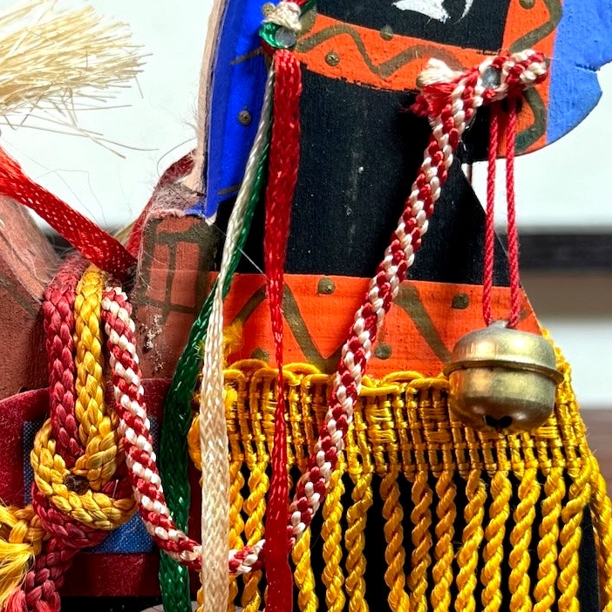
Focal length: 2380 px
Input: How much is the width of the brass bell?
Output: 15 millimetres
